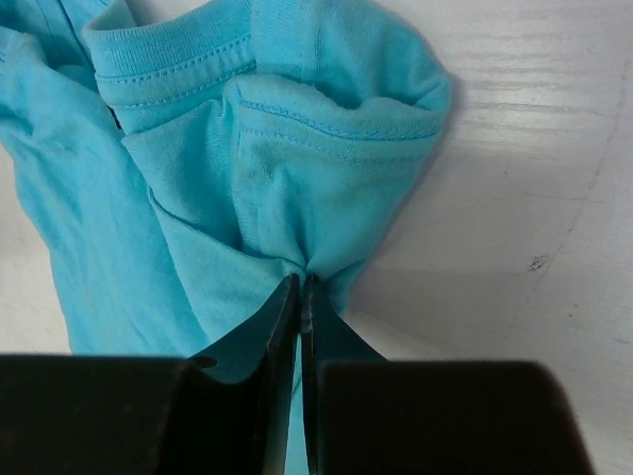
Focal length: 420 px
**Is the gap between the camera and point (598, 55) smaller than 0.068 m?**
nope

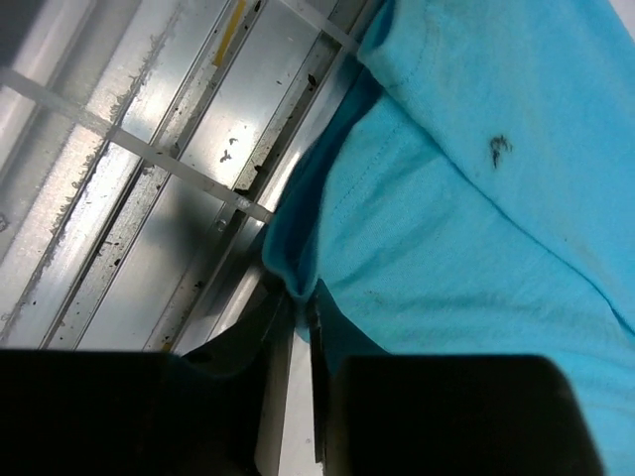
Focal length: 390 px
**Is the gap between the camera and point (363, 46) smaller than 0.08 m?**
nope

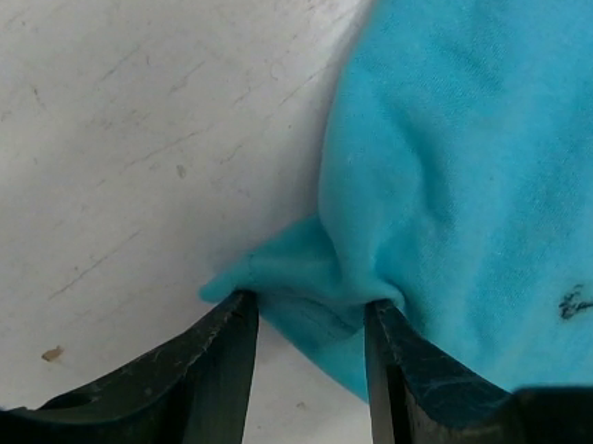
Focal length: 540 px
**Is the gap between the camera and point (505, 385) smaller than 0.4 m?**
yep

